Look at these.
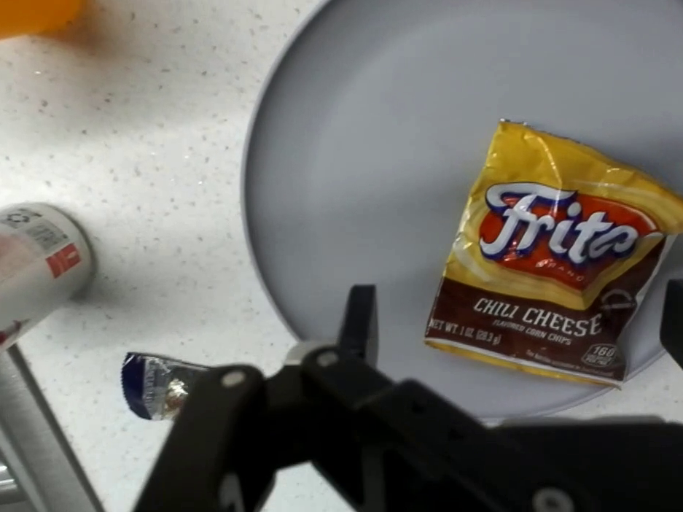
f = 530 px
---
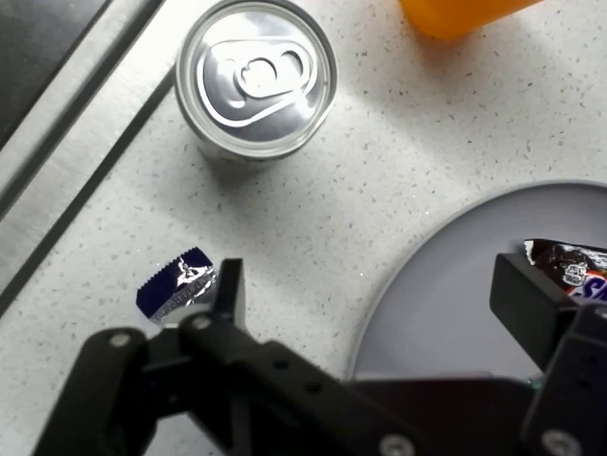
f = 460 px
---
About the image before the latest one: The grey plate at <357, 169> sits 280 millimetres from the camera.
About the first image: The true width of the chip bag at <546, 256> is 111 millimetres.
